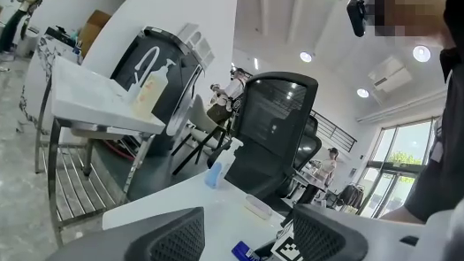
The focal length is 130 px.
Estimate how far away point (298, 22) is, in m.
4.353
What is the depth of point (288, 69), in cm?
609.0
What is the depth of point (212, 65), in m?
2.982
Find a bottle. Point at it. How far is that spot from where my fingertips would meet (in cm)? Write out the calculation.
Where the fingertips would meet: at (258, 203), depth ≈ 11.0 cm
Bottle: at (226, 159), depth ≈ 38.5 cm
Ahead = object depth - fingertip depth = 38.5 - 11.0 = 27.5 cm
Right of the fingertips ≈ -7.3 cm
Down from the fingertips ≈ -0.1 cm
Straight-line distance = √(ahead² + right² + down²) = √(27.5² + (-7.3)² + (-0.1)²) = 28.5 cm
